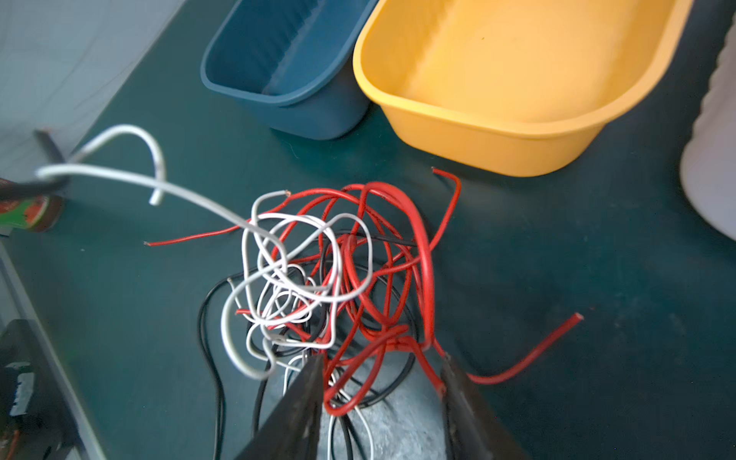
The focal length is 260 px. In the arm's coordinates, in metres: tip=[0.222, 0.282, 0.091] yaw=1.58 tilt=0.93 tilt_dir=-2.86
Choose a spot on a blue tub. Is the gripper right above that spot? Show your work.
Blue tub: at (277, 59)
Going straight down, the gripper lands at: (419, 357)
Offset right in the image ≈ -0.141 m
Offset up in the image ≈ 0.291 m
Image right, in the arm's axes = (cos(yaw), sin(yaw)) = (cos(1.58), sin(1.58)) = (-0.009, 1.000)
Image up, in the arm's axes = (-sin(yaw), cos(yaw)) = (-1.000, -0.009)
Move = offset right · image right + offset up · image up = -0.141 · (-0.009, 1.000) + 0.291 · (-1.000, -0.009) = (-0.290, -0.144) m
Goal = tip + move = (0.222, 0.282) + (-0.290, -0.144) = (-0.068, 0.138) m
Length of the move = √((-0.290)² + (-0.144)²) = 0.324 m
Lined up (within 0.02 m)? 0.324 ≥ 0.02, so no
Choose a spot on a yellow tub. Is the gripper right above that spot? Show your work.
Yellow tub: at (499, 82)
Going straight down, the gripper lands at: (419, 357)
Offset right in the image ≈ 0.080 m
Offset up in the image ≈ 0.186 m
Image right, in the arm's axes = (cos(yaw), sin(yaw)) = (cos(1.58), sin(1.58)) = (-0.009, 1.000)
Image up, in the arm's axes = (-sin(yaw), cos(yaw)) = (-1.000, -0.009)
Move = offset right · image right + offset up · image up = 0.080 · (-0.009, 1.000) + 0.186 · (-1.000, -0.009) = (-0.187, 0.078) m
Goal = tip + move = (0.222, 0.282) + (-0.187, 0.078) = (0.035, 0.360) m
Length of the move = √((-0.187)² + 0.078²) = 0.203 m
Lined up (within 0.02 m)? 0.203 ≥ 0.02, so no
